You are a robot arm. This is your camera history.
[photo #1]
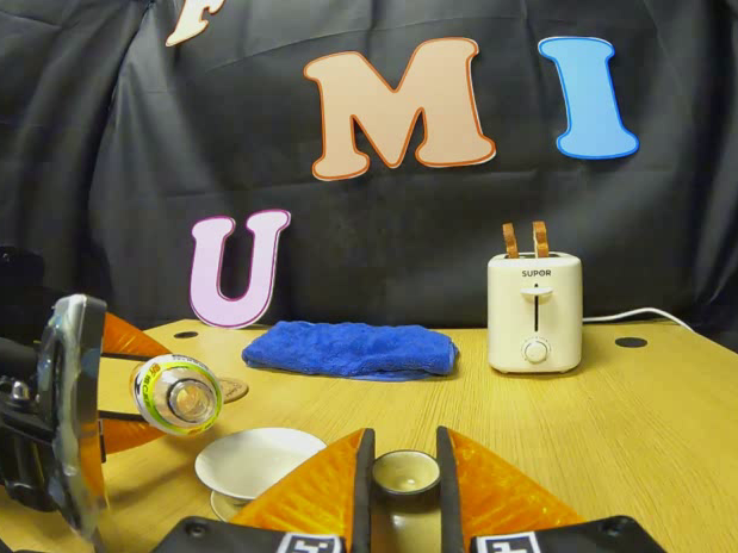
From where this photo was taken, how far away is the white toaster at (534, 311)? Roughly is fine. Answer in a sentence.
I'd say 45 cm.
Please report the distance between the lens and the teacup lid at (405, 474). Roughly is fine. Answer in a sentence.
The depth is 12 cm.
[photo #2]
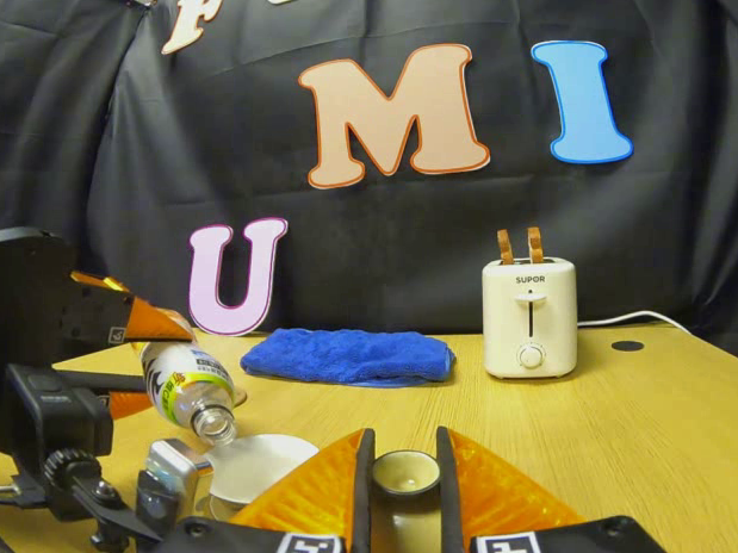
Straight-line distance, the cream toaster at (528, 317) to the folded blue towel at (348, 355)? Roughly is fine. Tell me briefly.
Roughly 29 cm.
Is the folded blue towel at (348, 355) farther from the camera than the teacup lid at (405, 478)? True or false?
true
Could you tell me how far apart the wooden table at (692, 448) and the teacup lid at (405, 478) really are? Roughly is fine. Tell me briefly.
roughly 29 cm
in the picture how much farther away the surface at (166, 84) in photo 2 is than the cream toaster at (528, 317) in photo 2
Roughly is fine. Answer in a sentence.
The gap is 57 cm.
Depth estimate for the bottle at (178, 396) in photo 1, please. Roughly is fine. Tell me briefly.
Maybe 23 cm.
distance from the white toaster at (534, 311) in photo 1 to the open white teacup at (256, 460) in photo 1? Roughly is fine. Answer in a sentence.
They're about 38 cm apart.
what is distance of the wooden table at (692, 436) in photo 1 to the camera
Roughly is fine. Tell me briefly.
Close to 22 cm.
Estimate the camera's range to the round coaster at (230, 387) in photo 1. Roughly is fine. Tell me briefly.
Roughly 49 cm.
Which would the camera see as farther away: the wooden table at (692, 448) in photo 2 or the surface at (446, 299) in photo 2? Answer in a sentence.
It would be the surface at (446, 299) in photo 2.
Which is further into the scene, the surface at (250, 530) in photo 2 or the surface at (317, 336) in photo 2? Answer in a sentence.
It would be the surface at (317, 336) in photo 2.
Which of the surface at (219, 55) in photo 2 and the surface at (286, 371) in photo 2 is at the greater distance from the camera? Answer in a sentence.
The surface at (219, 55) in photo 2 sits farther back.
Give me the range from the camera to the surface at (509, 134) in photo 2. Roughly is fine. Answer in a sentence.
I'd estimate 68 cm.
